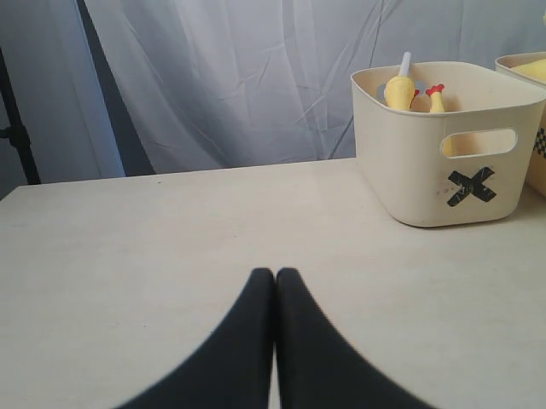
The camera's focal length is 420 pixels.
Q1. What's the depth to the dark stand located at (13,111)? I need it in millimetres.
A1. Approximately 747 mm.

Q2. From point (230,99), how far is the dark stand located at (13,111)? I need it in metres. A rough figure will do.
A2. Approximately 0.38 m.

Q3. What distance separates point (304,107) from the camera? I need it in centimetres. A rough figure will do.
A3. Approximately 81 cm.

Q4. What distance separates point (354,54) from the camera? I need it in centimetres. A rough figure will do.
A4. Approximately 76 cm.

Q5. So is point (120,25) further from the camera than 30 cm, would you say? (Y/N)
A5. Y.

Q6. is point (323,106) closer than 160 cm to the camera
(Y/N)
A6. Y.

